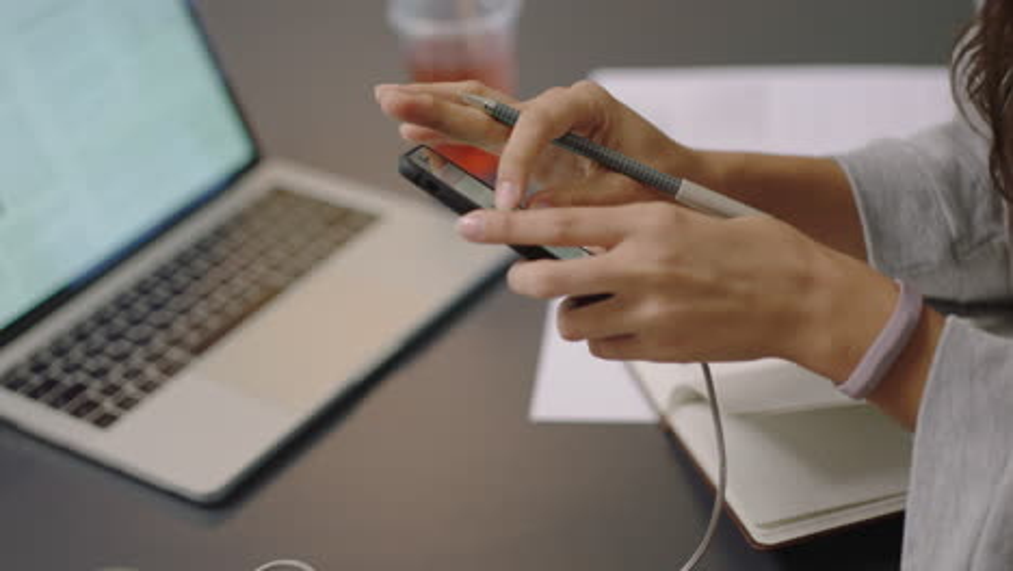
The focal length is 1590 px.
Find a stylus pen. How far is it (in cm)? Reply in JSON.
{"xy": [626, 165], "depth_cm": 65.5}
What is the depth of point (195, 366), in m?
0.756
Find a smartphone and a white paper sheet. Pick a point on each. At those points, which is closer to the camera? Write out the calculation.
Smartphone: at (464, 193), depth ≈ 63.5 cm
White paper sheet: at (752, 130), depth ≈ 92.8 cm
Compare the depths: 63.5 < 92.8
Closer: smartphone
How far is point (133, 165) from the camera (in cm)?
80.8
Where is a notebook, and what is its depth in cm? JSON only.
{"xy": [784, 446], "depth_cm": 68.8}
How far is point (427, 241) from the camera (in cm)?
83.9
